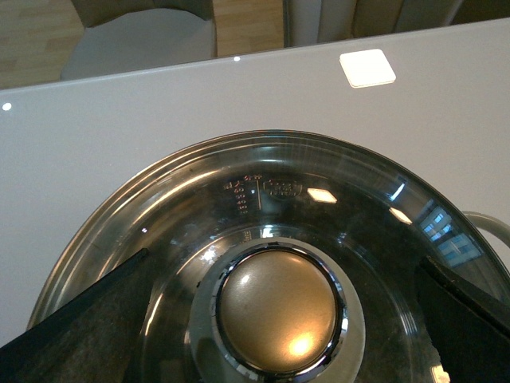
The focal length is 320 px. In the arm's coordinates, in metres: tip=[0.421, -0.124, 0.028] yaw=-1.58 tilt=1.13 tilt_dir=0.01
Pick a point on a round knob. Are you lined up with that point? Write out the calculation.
Round knob: at (276, 309)
Where the gripper would land if it went straight down: (280, 275)
Gap right in the picture: about -0.001 m
Gap up in the picture: about -0.011 m
Picture right, in the arm's axes = (cos(yaw), sin(yaw)) = (cos(-1.58), sin(-1.58)) = (-0.009, -1.000)
Picture up, in the arm's axes = (-sin(yaw), cos(yaw)) = (1.000, -0.009)
Move = gap right * picture right + gap up * picture up = -0.001 * (-0.009, -1.000) + (-0.011) * (1.000, -0.009) = (-0.011, 0.001) m
New position = tip + move = (0.421, -0.124) + (-0.011, 0.001) = (0.410, -0.123) m
Length of the move = sqrt((-0.011)^2 + 0.001^2) = 0.011 m
Lined up (within 0.02 m)? 0.011 < 0.02, so yes
